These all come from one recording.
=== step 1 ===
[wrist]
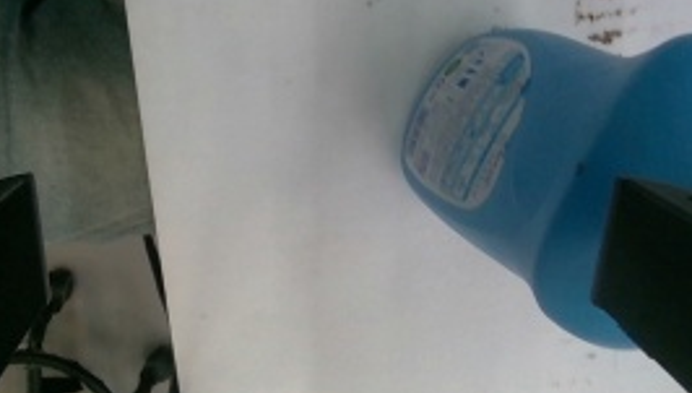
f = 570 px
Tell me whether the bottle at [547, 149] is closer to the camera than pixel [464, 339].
yes
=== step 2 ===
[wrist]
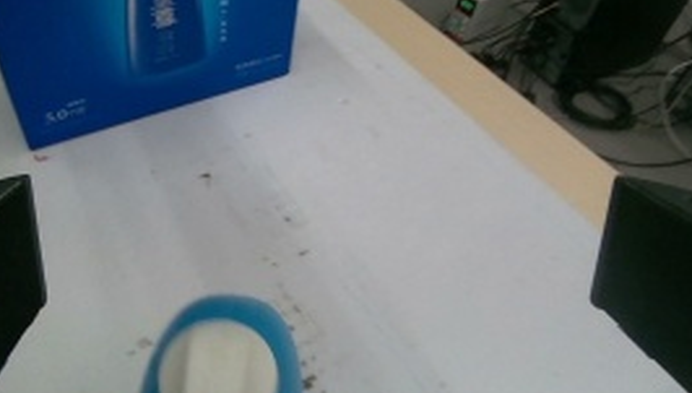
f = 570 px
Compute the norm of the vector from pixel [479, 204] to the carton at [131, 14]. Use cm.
30.6 centimeters
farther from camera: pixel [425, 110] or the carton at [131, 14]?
pixel [425, 110]
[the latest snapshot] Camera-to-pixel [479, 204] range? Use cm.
46.8 centimeters
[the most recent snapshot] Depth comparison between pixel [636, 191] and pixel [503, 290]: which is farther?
pixel [503, 290]
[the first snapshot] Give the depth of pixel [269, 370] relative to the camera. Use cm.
32.6 centimeters
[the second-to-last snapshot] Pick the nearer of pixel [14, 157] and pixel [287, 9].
pixel [287, 9]
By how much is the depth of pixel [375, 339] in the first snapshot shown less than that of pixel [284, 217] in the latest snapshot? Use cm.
10.0 centimeters
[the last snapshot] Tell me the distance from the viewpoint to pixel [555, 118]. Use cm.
163.8 centimeters
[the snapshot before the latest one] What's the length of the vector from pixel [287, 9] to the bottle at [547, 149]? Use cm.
15.6 centimeters
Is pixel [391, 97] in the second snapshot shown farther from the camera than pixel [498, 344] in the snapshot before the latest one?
yes
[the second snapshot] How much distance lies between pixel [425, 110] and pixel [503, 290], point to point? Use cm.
18.9 centimeters
